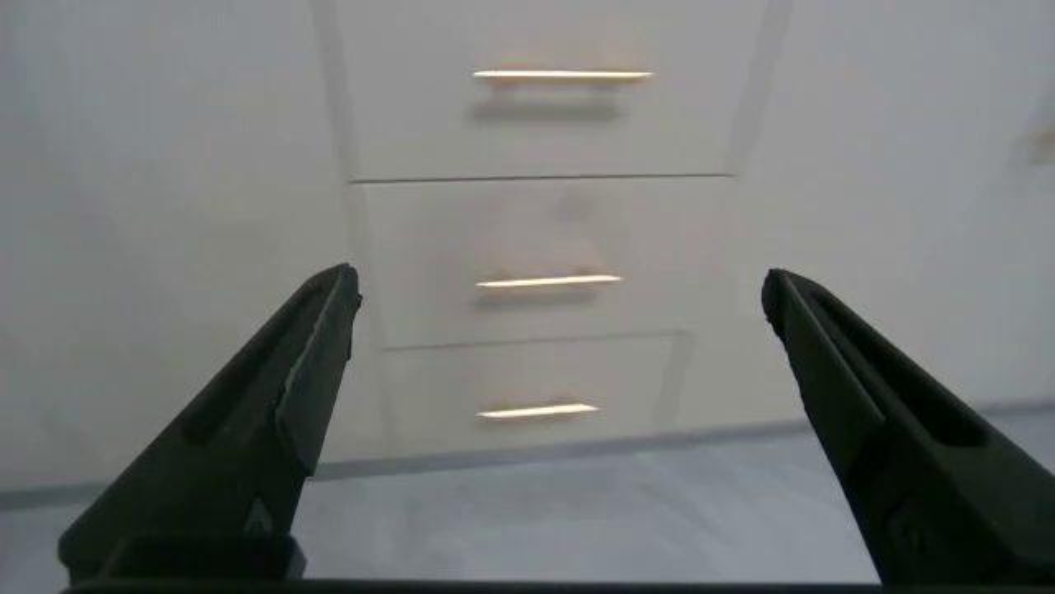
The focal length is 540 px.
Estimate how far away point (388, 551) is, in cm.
75.0
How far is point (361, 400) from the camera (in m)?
0.746
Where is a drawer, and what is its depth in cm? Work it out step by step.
Position in the image: (445, 124)
Edge pixels: (350, 89), (742, 89)
Span in the image = 742 - 350 = 392 px
True span ≈ 39.2 cm
Depth = focal length × true span / span in the image = 540 × 39.2 / 392 = 54.0 cm
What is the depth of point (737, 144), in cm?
59.7
